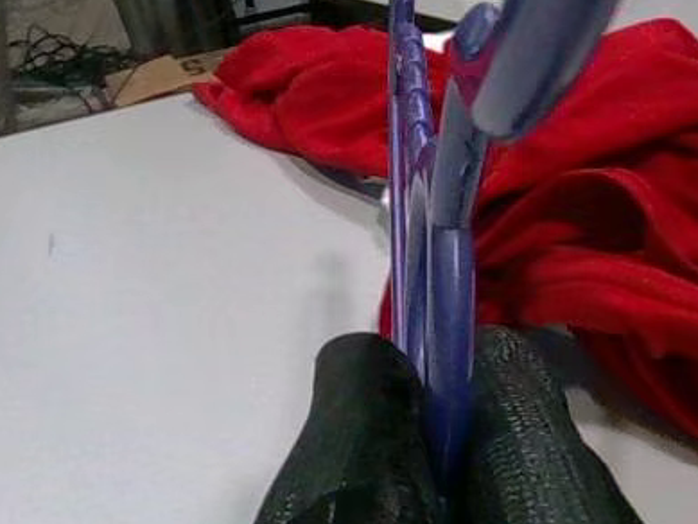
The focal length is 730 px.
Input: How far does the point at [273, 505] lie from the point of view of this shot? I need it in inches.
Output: about 2.6in
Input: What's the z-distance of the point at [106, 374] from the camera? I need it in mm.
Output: about 317mm
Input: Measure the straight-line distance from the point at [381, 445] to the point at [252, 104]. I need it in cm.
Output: about 56.6cm
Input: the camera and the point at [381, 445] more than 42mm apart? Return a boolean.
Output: true
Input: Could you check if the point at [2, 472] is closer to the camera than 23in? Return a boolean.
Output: true
